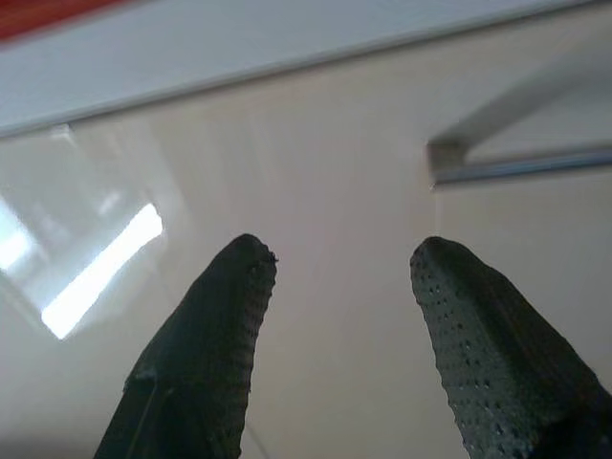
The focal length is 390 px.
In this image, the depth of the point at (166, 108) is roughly 18.8 centimetres.
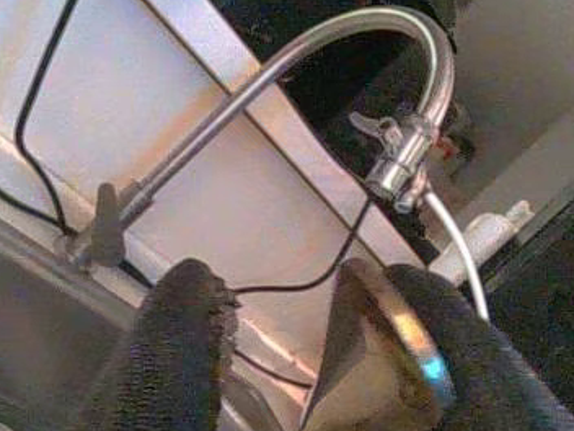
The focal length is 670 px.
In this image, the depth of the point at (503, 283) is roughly 69.4 centimetres.
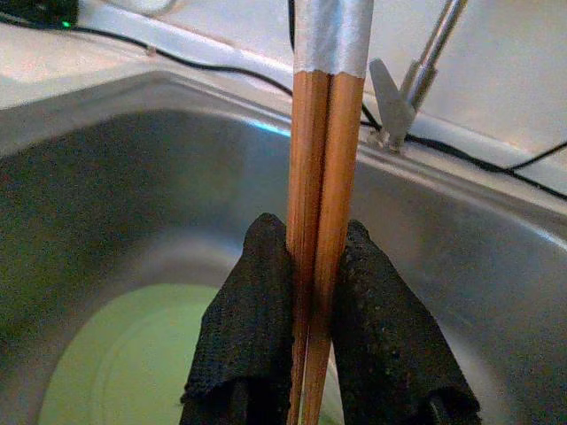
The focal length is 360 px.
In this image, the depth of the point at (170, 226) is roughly 38.4 centimetres.
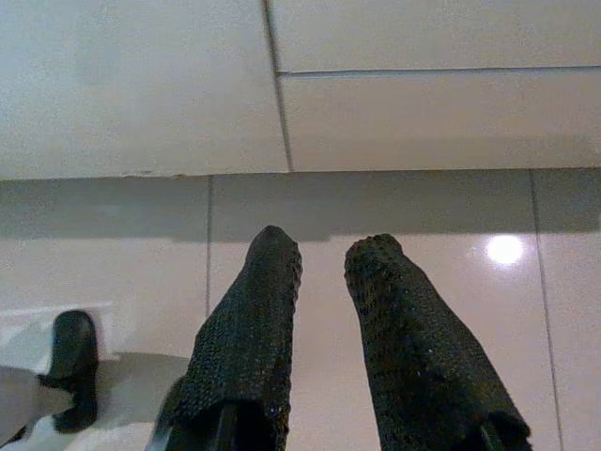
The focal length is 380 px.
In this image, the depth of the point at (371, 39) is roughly 30.5 centimetres.
